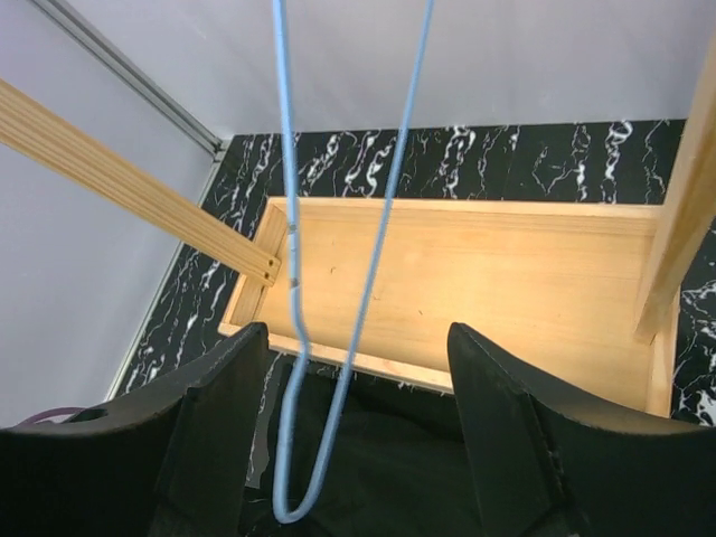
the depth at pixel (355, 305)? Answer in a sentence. The depth is 629 mm.
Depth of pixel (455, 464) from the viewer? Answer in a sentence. Pixel (455, 464) sits about 457 mm away.
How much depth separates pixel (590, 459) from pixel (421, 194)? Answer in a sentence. That's about 605 mm.
